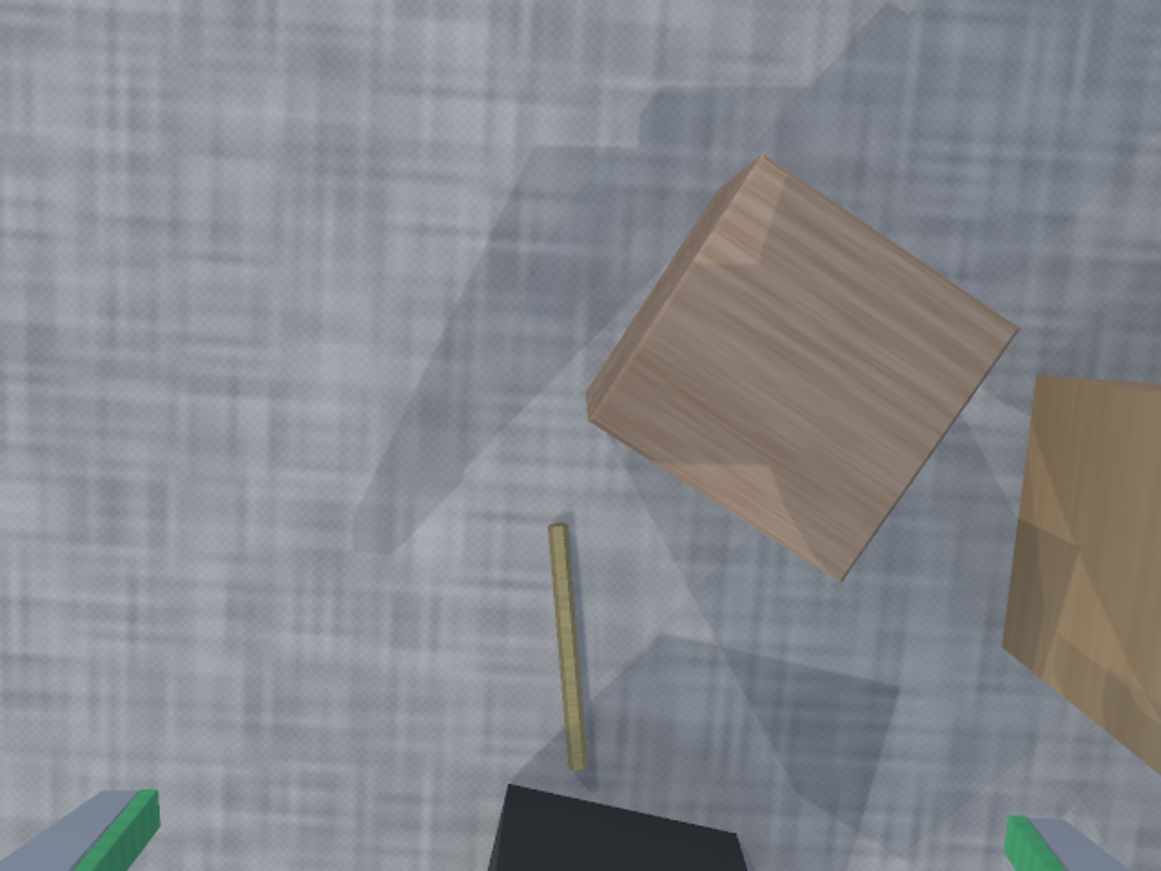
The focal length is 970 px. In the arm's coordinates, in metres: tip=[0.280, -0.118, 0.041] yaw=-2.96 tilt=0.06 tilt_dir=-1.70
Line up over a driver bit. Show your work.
Driver bit: pixel (568, 646)
Going straight down, the gripper lands at: (579, 702)
Offset right in the picture ≈ -0.002 m
Offset up in the picture ≈ 0.009 m
Picture right, in the arm's axes = (cos(yaw), sin(yaw)) = (cos(-2.96), sin(-2.96)) = (-0.984, -0.181)
Picture up, in the arm's axes = (-sin(yaw), cos(yaw)) = (0.181, -0.984)
Move = offset right × picture right + offset up × picture up = -0.002 × (-0.984, -0.181) + 0.009 × (0.181, -0.984) = (0.004, -0.008) m
Target = tip + move = (0.280, -0.118) + (0.004, -0.008) = (0.284, -0.126) m
Distance to move = √(0.004² + (-0.008)²) = 0.009 m
Lined up already (within 0.02 m)? 0.009 < 0.02, so yes
